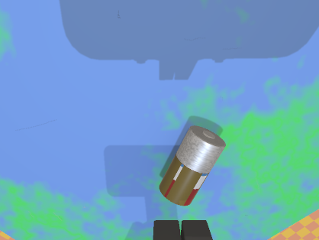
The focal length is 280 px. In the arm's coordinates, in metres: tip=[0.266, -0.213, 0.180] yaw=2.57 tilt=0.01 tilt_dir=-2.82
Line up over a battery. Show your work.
Battery: pixel (191, 165)
Spot straight below the gripper: (162, 113)
Gap right in the picture: about 0.018 m
Gap up in the picture: about -0.026 m
Picture right, in the arm's axes = (cos(yaw), sin(yaw)) = (cos(2.57), sin(2.57)) = (-0.841, 0.541)
Picture up, in the arm's axes = (-sin(yaw), cos(yaw)) = (-0.541, -0.841)
Move = gap right * picture right + gap up * picture up = 0.018 * (-0.841, 0.541) + (-0.026) * (-0.541, -0.841) = (-0.001, 0.032) m
Target = tip + move = (0.266, -0.213) + (-0.001, 0.032) = (0.265, -0.181) m
Length of the move = sqrt((-0.001)^2 + 0.032^2) = 0.032 m
Lined up before the move (within 0.02 m)? 0.032 >= 0.02, so no
